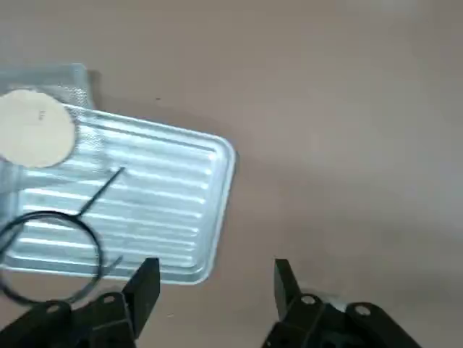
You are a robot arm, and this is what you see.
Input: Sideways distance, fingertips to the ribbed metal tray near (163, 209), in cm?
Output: Measured left/right from the fingertips, the ribbed metal tray near (163, 209) sits 8.4 centimetres to the left.
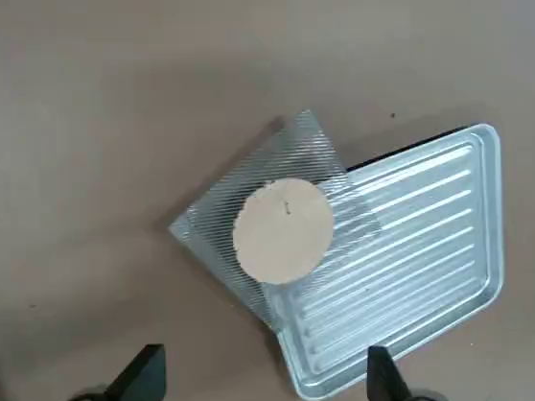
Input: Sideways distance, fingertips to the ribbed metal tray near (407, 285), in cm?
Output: Measured left/right from the fingertips, the ribbed metal tray near (407, 285) sits 12.1 centimetres to the right.
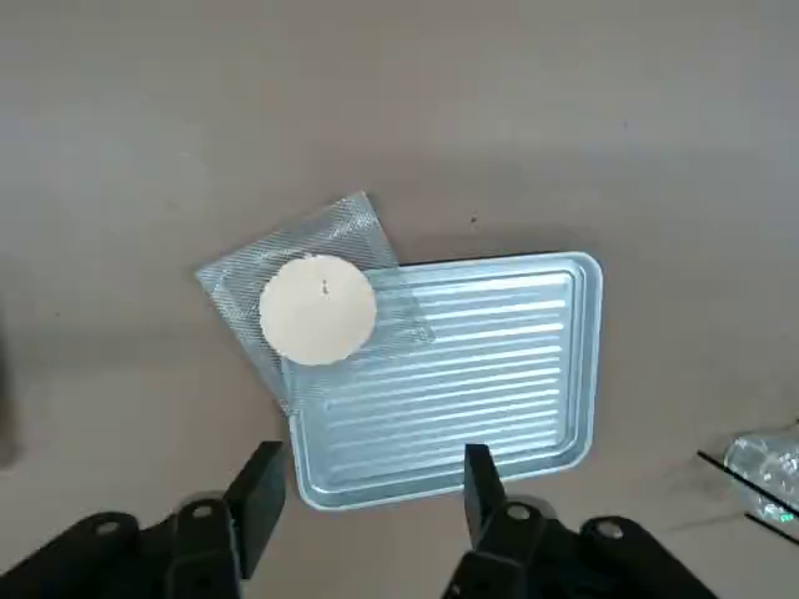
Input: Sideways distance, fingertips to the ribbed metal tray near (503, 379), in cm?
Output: Measured left/right from the fingertips, the ribbed metal tray near (503, 379) sits 9.0 centimetres to the right.
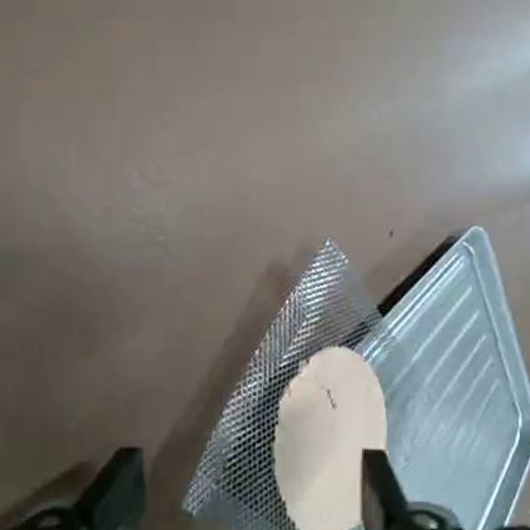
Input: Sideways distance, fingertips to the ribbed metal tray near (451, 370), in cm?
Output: Measured left/right from the fingertips, the ribbed metal tray near (451, 370) sits 12.2 centimetres to the right.
